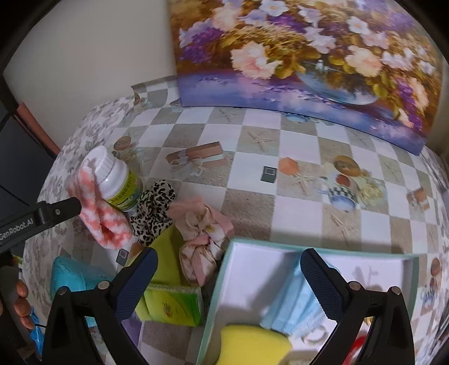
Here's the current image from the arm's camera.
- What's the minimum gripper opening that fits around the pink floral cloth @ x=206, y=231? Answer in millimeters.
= 56
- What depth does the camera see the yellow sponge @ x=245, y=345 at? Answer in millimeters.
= 121
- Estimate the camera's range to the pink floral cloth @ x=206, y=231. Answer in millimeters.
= 177
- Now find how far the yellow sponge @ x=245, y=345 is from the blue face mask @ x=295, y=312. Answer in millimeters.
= 59
